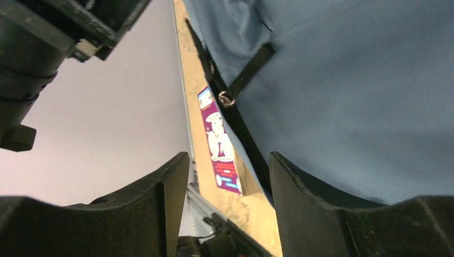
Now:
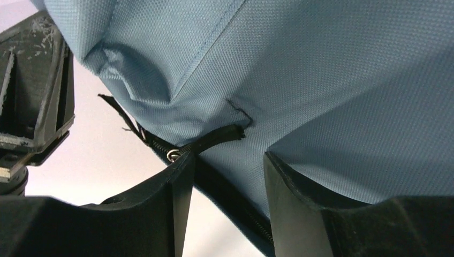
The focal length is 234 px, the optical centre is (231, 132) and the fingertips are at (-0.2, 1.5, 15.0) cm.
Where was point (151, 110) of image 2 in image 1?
[226, 51]
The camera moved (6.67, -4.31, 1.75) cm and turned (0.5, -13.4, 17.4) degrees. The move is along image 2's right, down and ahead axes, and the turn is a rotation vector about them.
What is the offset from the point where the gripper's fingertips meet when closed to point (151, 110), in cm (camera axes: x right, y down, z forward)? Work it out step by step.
Same point in image 1: (226, 51)
Lens distortion: small
With the camera's turn undone = (226, 51) rotated by (-0.5, 13.4, -17.4) degrees = (256, 49)
Parallax in x = 256 − 151 = 105 px
Pixels from centre = 256 − 231 = 25 px
Depth = (focal length × move right − pixels from centre × move ahead) / parallax = (234 × 6.67 − 25 × 1.75) / 105 = (1560.78 − 43.75) / 105 = 1517.03 / 105 = 14.4 cm
Right of the camera = (x − centre x) × depth / focal length = (151 − 231) × 14.4 / 234 = -4.9 cm
Down from the camera = (y − centre y) × depth / focal length = (110 − 132) × 14.4 / 234 = -1.4 cm
Offset = (right, down, depth) − fingertips = (-4.9, -1.4, 14.4) − (-0.2, 1.5, 15.0) = (-4.7, -2.9, -0.6) cm
Would the fingertips close on that exact spot? no
